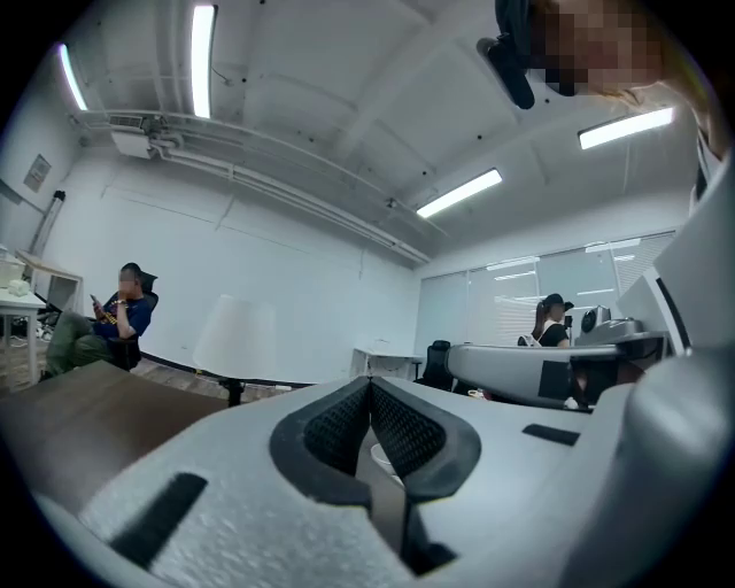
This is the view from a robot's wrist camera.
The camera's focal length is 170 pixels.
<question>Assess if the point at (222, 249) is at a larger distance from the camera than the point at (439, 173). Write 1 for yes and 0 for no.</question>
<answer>0</answer>
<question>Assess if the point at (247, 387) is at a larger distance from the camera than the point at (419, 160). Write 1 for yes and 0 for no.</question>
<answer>0</answer>
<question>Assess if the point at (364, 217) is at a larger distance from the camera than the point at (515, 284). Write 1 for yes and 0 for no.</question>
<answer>1</answer>
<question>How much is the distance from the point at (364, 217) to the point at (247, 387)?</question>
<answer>~335 centimeters</answer>
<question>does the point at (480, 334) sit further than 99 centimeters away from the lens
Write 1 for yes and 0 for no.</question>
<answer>1</answer>
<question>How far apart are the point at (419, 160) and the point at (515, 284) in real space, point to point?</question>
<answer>~234 centimeters</answer>
